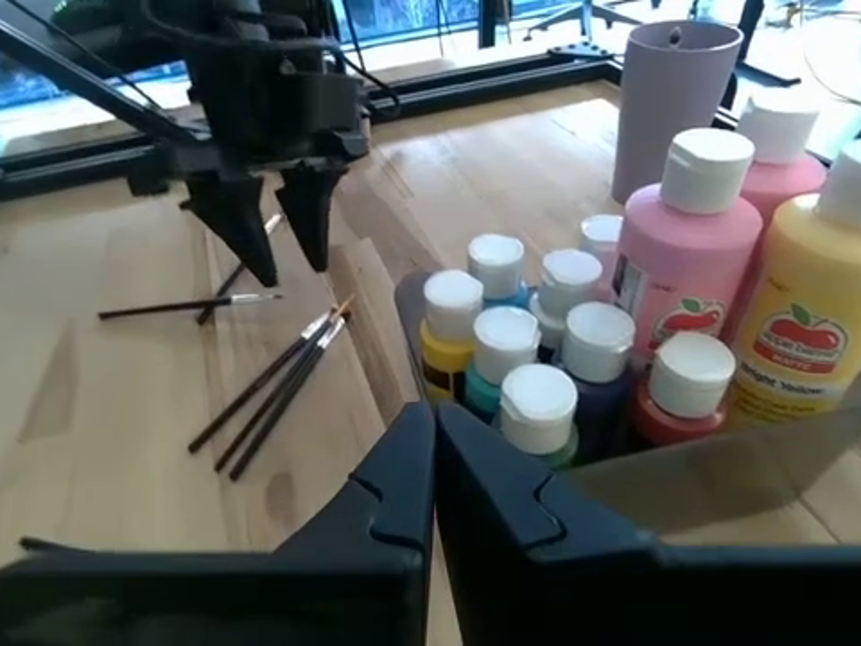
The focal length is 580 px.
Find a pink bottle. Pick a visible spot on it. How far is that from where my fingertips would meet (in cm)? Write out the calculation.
Where the fingertips would meet: pixel (440, 422), depth ≈ 10.9 cm
Pink bottle: pixel (689, 232), depth ≈ 21.8 cm
Ahead = object depth - fingertip depth = 21.8 - 10.9 = 10.9 cm
Right of the fingertips ≈ 10.5 cm
Down from the fingertips ≈ -5.3 cm
Straight-line distance = sqrt(ahead^2 + right^2 + down^2) = sqrt(10.9^2 + 10.5^2 + (-5.3)^2) = 16.0 cm
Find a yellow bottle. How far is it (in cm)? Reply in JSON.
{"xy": [849, 244], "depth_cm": 20.2}
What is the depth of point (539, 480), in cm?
7.2
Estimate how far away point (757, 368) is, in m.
0.242
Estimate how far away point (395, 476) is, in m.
0.073
